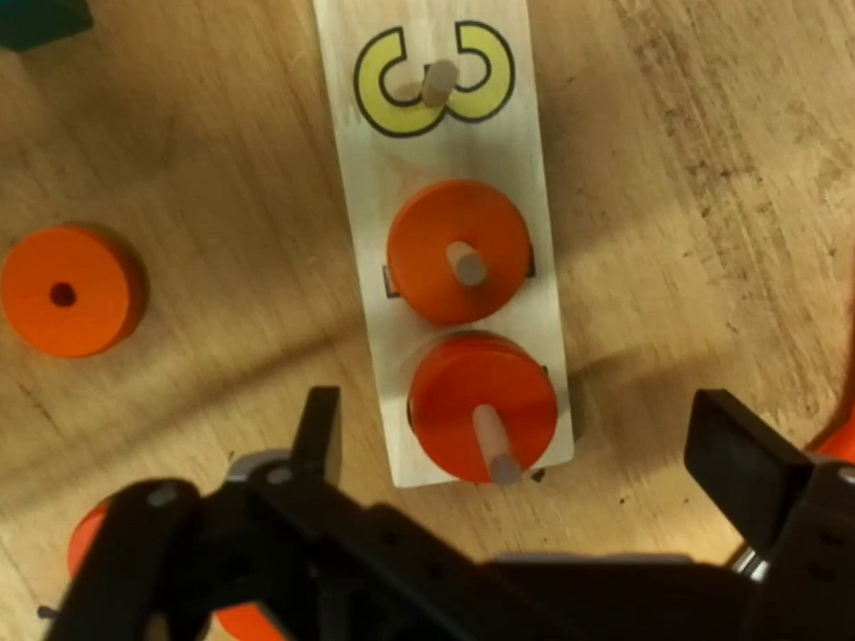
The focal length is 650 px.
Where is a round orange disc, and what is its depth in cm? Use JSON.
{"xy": [477, 372], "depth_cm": 16.7}
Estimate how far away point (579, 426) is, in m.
0.20
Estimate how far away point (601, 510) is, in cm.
20.6
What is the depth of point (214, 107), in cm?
18.0
